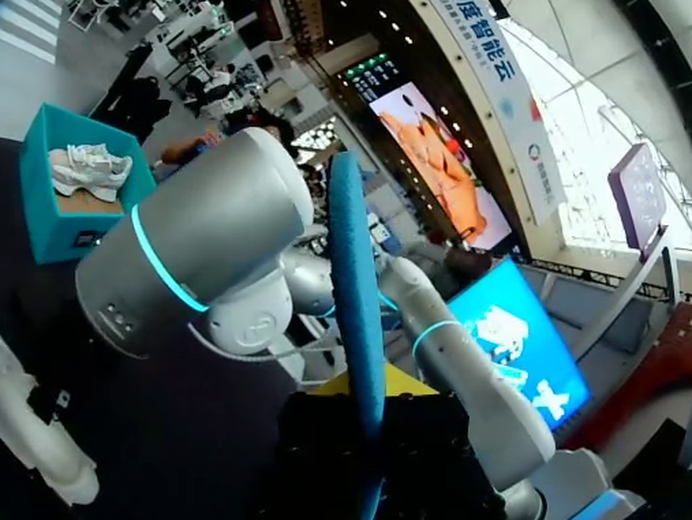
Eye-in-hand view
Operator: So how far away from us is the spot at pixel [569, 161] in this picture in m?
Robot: 4.36
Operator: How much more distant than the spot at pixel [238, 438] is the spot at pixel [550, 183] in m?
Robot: 4.48
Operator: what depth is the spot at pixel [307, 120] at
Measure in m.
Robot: 6.37
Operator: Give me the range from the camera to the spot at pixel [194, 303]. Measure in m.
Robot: 0.18
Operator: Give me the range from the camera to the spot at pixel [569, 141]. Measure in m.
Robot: 4.15
